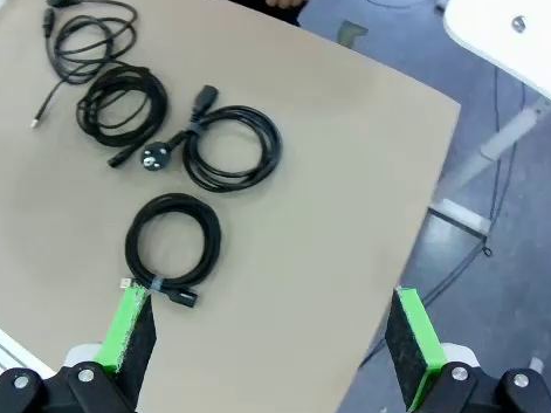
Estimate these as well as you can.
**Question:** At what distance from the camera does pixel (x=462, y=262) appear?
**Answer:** 143.1 centimeters

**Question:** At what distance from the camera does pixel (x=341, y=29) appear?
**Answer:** 169.4 centimeters

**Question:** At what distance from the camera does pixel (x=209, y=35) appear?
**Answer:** 61.0 centimeters

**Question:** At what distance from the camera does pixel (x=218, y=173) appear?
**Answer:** 53.4 centimeters

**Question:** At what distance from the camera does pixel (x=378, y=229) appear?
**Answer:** 53.4 centimeters

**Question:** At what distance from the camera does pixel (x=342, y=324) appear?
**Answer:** 49.8 centimeters

